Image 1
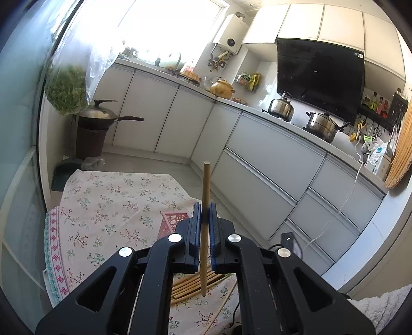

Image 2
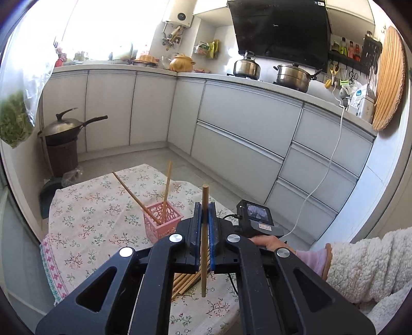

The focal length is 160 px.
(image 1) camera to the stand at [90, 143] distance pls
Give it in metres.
Approximately 0.82m

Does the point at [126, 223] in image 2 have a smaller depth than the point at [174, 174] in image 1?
Yep

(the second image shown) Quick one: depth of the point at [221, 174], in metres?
Approximately 1.16m

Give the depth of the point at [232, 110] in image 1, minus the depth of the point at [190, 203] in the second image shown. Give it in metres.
0.71m

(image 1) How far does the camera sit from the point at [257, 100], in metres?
Approximately 1.72m

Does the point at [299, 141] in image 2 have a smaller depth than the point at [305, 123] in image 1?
Yep

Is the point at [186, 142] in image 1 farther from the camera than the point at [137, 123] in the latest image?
Yep

